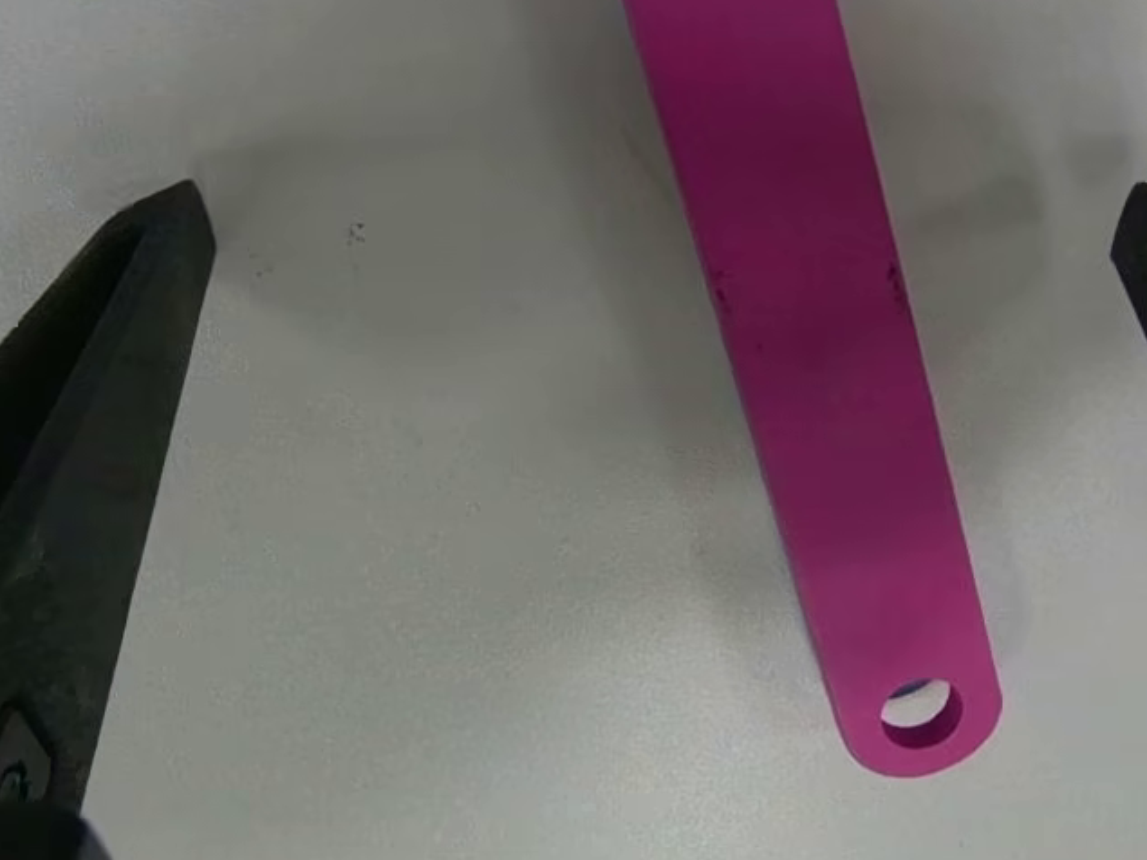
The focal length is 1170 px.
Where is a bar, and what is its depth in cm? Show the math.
Pixel: (779, 212)
Endpoints: (688, 220), (879, 172)
Size in pixels = √((879 - 688)² + (220 - 172)²) = 197 px
Real size ≈ 2.0 cm
Distance from the camera = focal length × real size / size in pixels = 1170 × 2.0 / 197 = 11.9 cm
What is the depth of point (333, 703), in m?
0.143
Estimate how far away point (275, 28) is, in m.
0.121
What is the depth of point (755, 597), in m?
0.143
